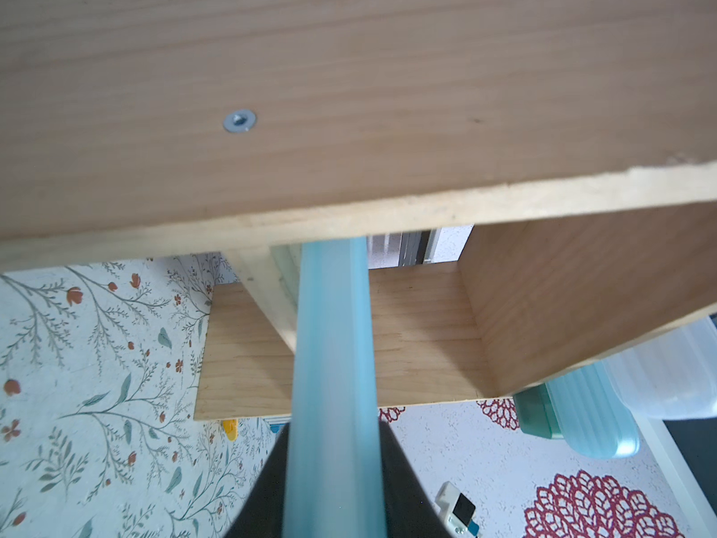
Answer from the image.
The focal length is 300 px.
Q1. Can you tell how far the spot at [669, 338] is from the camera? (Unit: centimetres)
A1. Around 19.7 centimetres

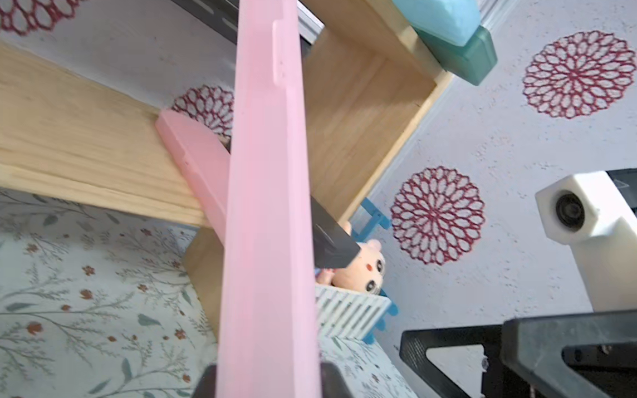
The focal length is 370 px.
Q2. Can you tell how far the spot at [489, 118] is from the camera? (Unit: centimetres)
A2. Around 84.9 centimetres

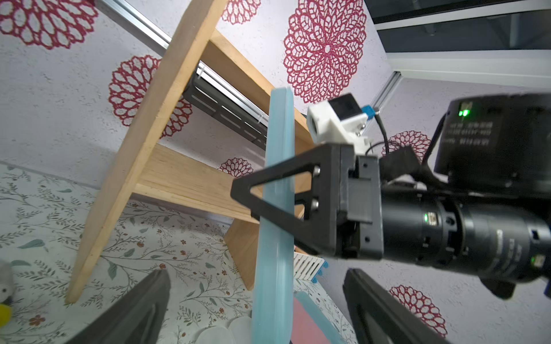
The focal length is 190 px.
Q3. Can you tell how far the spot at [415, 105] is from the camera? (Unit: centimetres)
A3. Around 83.1 centimetres

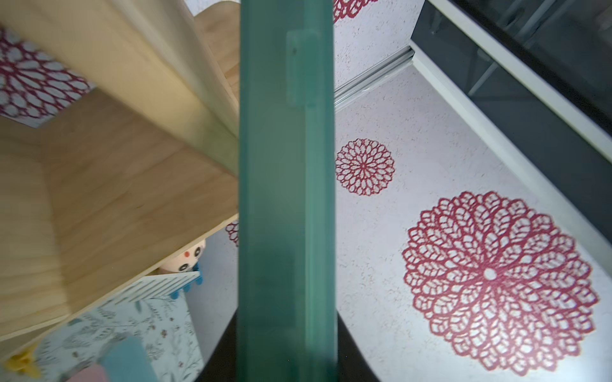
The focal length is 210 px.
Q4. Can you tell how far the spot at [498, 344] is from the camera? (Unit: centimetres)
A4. Around 49.2 centimetres

